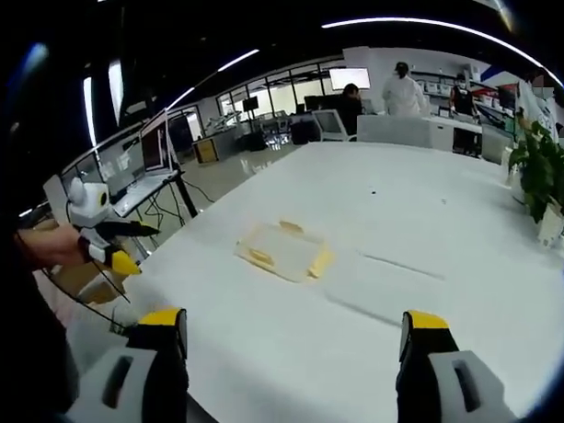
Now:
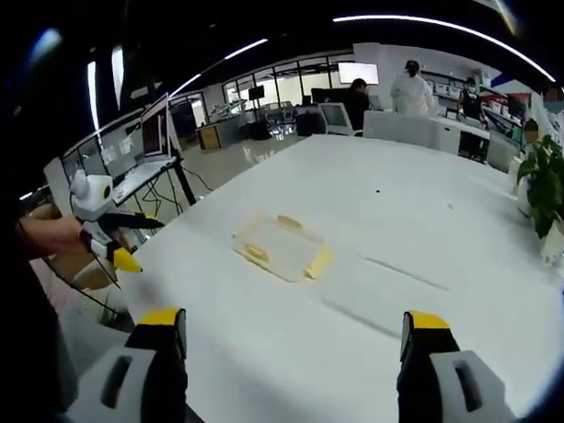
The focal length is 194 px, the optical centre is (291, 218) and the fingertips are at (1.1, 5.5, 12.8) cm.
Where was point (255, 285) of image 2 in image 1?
[260, 287]
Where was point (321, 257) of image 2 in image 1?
[321, 256]
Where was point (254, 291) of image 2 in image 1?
[260, 293]
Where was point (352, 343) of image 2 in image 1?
[358, 335]
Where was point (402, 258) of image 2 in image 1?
[400, 254]
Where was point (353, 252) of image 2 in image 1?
[353, 250]
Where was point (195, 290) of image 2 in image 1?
[201, 296]
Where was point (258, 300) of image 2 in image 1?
[264, 300]
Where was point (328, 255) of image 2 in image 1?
[327, 255]
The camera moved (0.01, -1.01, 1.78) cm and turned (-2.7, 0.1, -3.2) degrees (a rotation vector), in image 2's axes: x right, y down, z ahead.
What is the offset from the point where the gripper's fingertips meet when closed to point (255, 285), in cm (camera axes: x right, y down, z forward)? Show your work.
Match in image 1: (260, 287)
Lens distortion: small
With the camera's turn undone = (260, 287) rotated by (2.7, -0.1, 3.2) degrees = (257, 275)
Disparity in y = 275 - 285 = -10 px
Pixels from centre = 275 - 218 = 57 px
Depth = (focal length * move down - pixels from centre * move ahead) / disparity = (194 * (-1.01) - 57 * 1.78) / (-10) = (-195.94 - 101.46) / (-10) = -297.4 / (-10) = 29.7 cm
Right of the camera ~ -5.9 cm
Down from the camera ~ 10.9 cm
From the fingertips = (right, down, depth) - fingertips = (-5.9, 10.9, 29.7) - (1.1, 5.5, 12.8) = (-7.0, 5.4, 16.9) cm
Is that point where the fingertips would close? no
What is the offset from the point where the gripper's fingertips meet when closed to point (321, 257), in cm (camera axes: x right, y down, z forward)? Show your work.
Match in image 1: (321, 256)
Lens distortion: small
With the camera's turn undone = (321, 256) rotated by (2.7, -0.1, 3.2) degrees = (319, 248)
Disparity in y = 248 - 257 = -9 px, too small to triangulate
Depth by eye ~ 33.2 cm
Right of the camera = (x - centre x) * depth / focal length = (321 - 291) * 33.2 / 194 = 5.1 cm
Down from the camera = (y - centre y) * depth / focal length = (257 - 218) * 33.2 / 194 = 6.7 cm
From the fingertips = (right, down, depth) - fingertips = (5.1, 6.7, 33.2) - (1.1, 5.5, 12.8) = (4.0, 1.2, 20.4) cm
Is that point where the fingertips would close? no
